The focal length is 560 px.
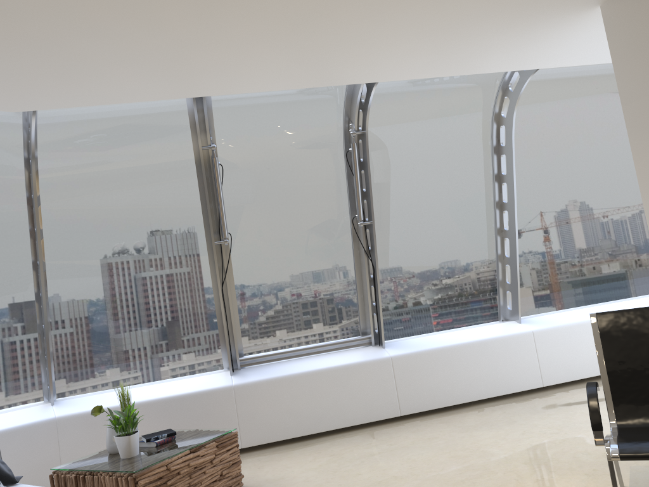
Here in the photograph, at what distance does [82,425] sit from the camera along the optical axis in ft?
16.2

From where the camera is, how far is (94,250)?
526cm

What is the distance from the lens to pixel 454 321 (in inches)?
243

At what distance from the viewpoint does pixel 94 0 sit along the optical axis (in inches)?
110

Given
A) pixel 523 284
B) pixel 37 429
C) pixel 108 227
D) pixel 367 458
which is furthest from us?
pixel 523 284

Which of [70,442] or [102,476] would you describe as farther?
[70,442]

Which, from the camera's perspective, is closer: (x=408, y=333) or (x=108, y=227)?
(x=108, y=227)

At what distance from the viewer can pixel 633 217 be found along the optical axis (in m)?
6.47

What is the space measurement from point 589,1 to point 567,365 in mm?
3663

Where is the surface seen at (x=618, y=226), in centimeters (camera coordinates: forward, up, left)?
(644, 20, -337)

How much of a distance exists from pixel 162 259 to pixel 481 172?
3400mm

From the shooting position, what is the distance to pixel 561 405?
5.09 m

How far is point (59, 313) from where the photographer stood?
5.28 m

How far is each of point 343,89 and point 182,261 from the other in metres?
2.25

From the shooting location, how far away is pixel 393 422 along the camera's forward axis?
545 cm

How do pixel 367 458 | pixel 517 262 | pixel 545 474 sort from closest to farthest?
pixel 545 474, pixel 367 458, pixel 517 262

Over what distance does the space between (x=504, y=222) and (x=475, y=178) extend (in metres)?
0.57

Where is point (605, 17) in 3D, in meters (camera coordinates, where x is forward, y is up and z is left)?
(3.70, 1.49, -1.85)

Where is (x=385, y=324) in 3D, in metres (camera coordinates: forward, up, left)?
(6.01, -0.86, -0.65)

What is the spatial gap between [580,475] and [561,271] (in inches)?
134

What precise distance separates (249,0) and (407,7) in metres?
0.96

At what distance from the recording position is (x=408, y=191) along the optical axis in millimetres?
5836

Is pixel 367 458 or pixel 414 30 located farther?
pixel 367 458
